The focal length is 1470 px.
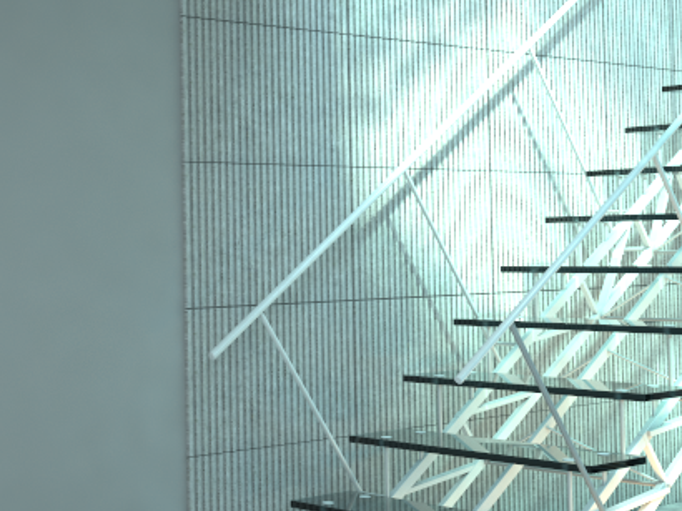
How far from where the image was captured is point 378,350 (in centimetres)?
458

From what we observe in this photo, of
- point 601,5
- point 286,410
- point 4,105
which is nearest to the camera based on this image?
point 4,105

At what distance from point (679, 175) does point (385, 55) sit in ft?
4.37

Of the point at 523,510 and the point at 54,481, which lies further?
the point at 523,510

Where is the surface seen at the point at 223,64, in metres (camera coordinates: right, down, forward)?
(-0.33, -0.54, 4.14)

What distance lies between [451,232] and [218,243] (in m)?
0.99

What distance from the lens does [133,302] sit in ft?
12.9

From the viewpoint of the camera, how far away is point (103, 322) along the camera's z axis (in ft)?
12.6

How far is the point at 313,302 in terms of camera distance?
4.40 meters

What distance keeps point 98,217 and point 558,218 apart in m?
1.74

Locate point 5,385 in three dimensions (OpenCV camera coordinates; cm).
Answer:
(-84, 33, 364)

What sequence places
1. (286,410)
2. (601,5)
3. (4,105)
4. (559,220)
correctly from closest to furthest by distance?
(4,105)
(286,410)
(559,220)
(601,5)

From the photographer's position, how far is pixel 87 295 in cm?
381

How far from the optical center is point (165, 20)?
13.1 feet

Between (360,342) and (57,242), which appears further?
(360,342)

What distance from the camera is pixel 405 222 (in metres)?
4.67

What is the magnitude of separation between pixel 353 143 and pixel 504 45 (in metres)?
0.82

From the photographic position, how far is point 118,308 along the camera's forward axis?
12.8 ft

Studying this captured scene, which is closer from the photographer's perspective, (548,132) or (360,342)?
(360,342)

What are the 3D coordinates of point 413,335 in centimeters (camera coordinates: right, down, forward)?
(22, 25, 469)

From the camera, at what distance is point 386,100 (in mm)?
4606

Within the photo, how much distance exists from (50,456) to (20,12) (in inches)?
44.7

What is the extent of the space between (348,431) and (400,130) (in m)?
0.95
